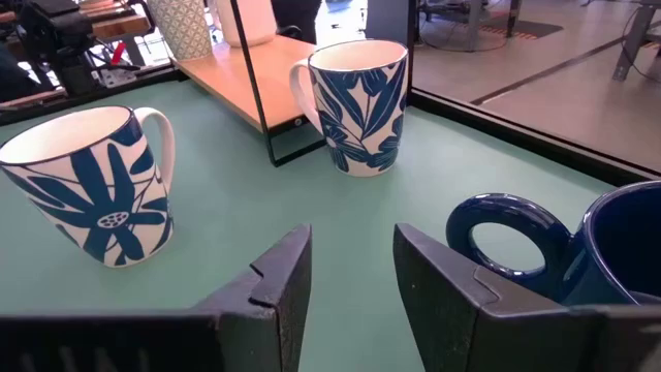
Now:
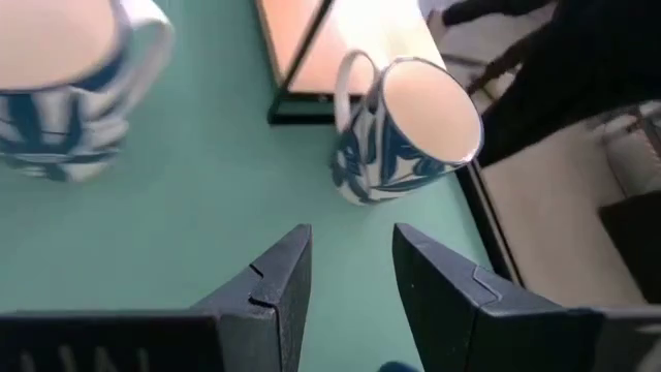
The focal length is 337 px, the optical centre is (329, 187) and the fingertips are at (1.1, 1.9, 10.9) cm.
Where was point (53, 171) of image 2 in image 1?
[126, 241]
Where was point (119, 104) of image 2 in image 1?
[150, 163]
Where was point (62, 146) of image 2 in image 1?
[121, 202]
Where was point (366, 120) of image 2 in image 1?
[316, 91]
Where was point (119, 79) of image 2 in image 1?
[138, 139]
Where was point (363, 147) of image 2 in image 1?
[330, 112]
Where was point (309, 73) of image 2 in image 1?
[274, 108]
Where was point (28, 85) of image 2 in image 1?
[83, 147]
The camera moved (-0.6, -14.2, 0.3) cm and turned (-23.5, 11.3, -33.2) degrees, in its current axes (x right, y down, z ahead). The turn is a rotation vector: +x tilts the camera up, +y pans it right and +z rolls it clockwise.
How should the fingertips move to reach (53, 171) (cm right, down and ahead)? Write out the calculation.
Match in image 1: (126, 241)
Lens distortion: small
Without the rotation = (126, 241) rotated by (23.5, -11.3, 33.2) degrees = (46, -75)
Parallax in y = -75 - 171 = -246 px
Pixels from centre = -75 - 187 = -262 px
Depth = (focal length * move down - pixels from centre * move ahead) / parallax = (337 * (-14.2) - (-262) * 0.3) / (-246) = (-4785.4 - (-78.6)) / (-246) = -4706.8 / (-246) = 19.1 cm
Right of the camera ≈ -15.9 cm
Down from the camera ≈ -0.9 cm
From the fingertips = (right, down, depth) - fingertips = (-15.9, -0.9, 19.1) - (1.1, 1.9, 10.9) = (-17.0, -2.8, 8.2) cm
Between the fingers? no
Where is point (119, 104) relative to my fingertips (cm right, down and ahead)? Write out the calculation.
Match in image 1: (150, 163)
Lens distortion: small
Without the rotation = (150, 163) rotated by (23.5, -11.3, 33.2) degrees = (113, -160)
Parallax in y = -160 - 104 = -264 px
Pixels from centre = -160 - 187 = -347 px
Depth = (focal length * move down - pixels from centre * move ahead) / parallax = (337 * (-14.2) - (-347) * 0.3) / (-264) = (-4785.4 - (-104.1)) / (-264) = -4681.3 / (-264) = 17.7 cm
Right of the camera = (x - centre x) * depth / focal length = (119 - 329) * 17.7 / 337 = -11.0 cm
Down from the camera = (y - centre y) * depth / focal length = (104 - 187) * 17.7 / 337 = -4.4 cm
From the fingertips = (right, down, depth) - fingertips = (-11.0, -4.4, 17.7) - (1.1, 1.9, 10.9) = (-12.1, -6.3, 6.8) cm
Between the fingers? no
